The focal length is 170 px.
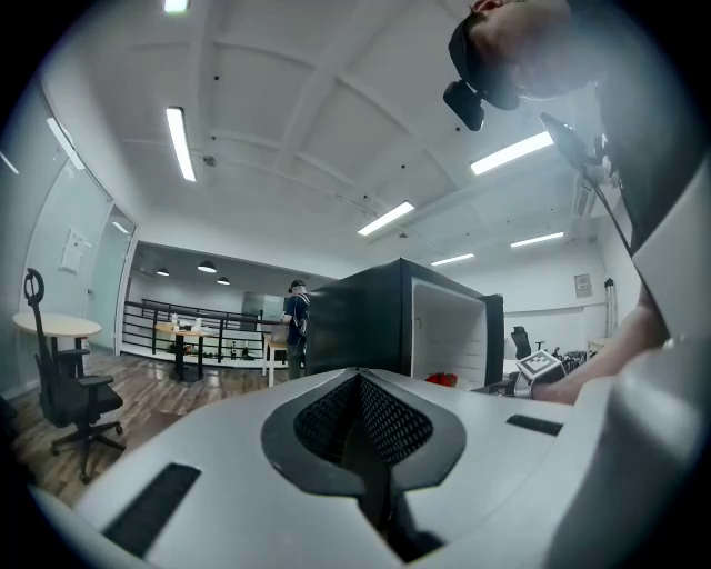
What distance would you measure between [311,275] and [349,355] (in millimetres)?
3652

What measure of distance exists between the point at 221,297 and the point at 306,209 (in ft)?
9.546

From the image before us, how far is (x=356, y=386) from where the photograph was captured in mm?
100

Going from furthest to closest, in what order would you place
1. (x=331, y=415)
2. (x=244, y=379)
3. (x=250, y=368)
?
(x=250, y=368) > (x=244, y=379) > (x=331, y=415)

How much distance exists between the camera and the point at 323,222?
3858mm

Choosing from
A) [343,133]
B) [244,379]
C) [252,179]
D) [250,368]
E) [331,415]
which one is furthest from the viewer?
[250,368]

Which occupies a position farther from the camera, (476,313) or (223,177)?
(223,177)

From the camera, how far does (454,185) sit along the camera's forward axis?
2.536m

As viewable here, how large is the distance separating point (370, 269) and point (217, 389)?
9.271 feet

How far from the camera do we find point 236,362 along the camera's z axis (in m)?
2.848

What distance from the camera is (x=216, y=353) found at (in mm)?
2666

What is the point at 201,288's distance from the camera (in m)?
3.195

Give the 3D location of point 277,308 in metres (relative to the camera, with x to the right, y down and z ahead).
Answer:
(-2.029, 0.554, 4.141)

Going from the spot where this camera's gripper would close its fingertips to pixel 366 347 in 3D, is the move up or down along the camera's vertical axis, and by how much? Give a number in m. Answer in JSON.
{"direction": "down", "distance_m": 0.037}

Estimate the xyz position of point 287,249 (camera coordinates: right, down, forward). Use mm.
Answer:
(-1453, -811, 3415)

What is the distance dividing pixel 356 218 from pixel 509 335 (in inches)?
196.70

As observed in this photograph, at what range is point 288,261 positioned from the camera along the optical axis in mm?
3415

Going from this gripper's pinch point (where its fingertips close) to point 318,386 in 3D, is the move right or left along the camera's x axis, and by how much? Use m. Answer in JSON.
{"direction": "left", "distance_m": 0.028}

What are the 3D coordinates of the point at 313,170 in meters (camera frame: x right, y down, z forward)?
(-0.749, -2.130, 2.659)

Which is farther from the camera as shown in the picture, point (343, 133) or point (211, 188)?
point (211, 188)

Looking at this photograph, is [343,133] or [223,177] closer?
[343,133]

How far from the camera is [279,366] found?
3240 millimetres

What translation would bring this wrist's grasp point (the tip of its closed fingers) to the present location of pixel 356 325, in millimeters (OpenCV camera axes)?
(-6, 9, 163)

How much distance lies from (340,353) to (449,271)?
5.632 m

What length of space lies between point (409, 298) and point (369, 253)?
4526mm

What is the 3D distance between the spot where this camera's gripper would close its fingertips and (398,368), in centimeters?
10.1

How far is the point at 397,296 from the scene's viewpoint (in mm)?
209
